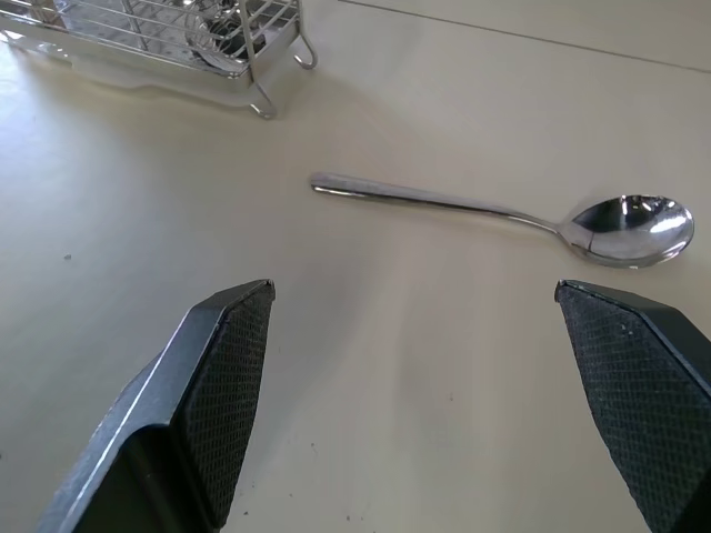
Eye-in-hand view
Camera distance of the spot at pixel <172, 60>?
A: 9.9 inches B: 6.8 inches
A: 9.9 inches
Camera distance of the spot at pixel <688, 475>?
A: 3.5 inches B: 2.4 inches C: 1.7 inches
B: 2.4 inches
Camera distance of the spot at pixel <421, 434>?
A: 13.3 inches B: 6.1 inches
B: 6.1 inches
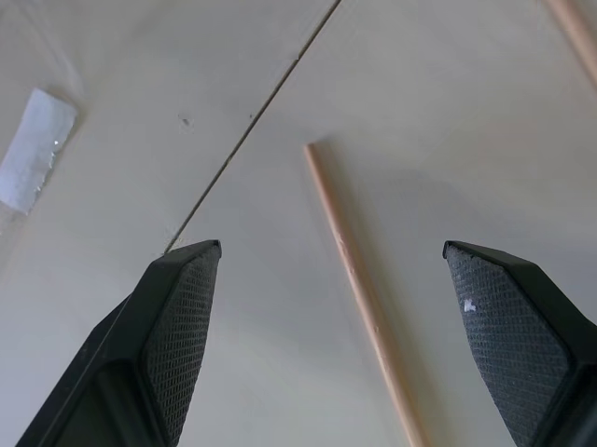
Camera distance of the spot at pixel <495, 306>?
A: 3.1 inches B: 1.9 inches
A: 3.1 inches
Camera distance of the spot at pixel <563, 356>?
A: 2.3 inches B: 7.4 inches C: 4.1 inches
A: 2.3 inches
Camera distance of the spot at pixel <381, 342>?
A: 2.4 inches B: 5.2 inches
B: 5.2 inches
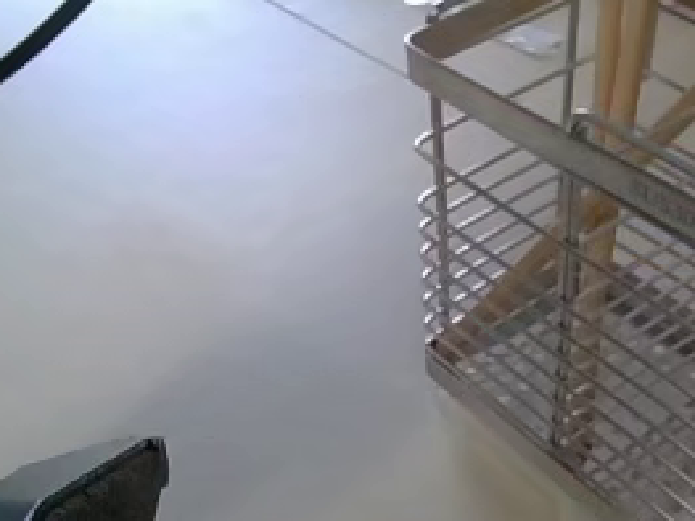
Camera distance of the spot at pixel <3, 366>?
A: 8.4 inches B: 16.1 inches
B: 16.1 inches
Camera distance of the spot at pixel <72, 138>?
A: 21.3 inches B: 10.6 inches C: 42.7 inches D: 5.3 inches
A: 21.3 inches
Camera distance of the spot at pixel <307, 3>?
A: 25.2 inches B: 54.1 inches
A: 25.2 inches
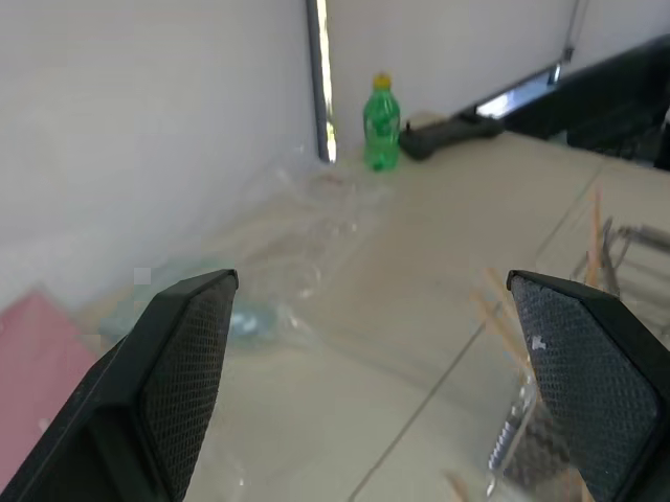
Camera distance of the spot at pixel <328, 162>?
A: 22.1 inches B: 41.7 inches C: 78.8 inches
B: 41.7 inches
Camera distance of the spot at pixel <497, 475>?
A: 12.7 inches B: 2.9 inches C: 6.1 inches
A: 12.7 inches
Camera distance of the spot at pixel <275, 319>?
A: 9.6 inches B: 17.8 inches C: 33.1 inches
B: 17.8 inches
